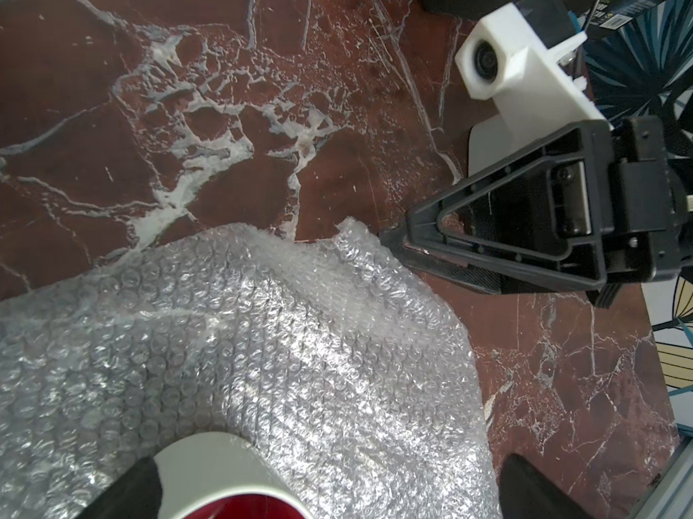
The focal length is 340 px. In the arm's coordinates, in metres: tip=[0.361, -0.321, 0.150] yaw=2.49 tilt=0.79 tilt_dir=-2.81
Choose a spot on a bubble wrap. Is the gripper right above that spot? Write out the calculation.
Bubble wrap: pixel (297, 347)
Spot straight below the gripper: (224, 396)
Error right in the image ≈ 0.047 m
Error up in the image ≈ 0.026 m
Image right, in the arm's axes = (cos(yaw), sin(yaw)) = (cos(2.49), sin(2.49)) = (-0.795, 0.606)
Image up, in the arm's axes = (-sin(yaw), cos(yaw)) = (-0.606, -0.795)
Move = error right · image right + error up · image up = 0.047 · (-0.795, 0.606) + 0.026 · (-0.606, -0.795) = (-0.053, 0.008) m
Target = tip + move = (0.361, -0.321) + (-0.053, 0.008) = (0.308, -0.313) m
Distance to move = √((-0.053)² + 0.008²) = 0.054 m
Lined up (within 0.02 m)? 0.054 ≥ 0.02, so no
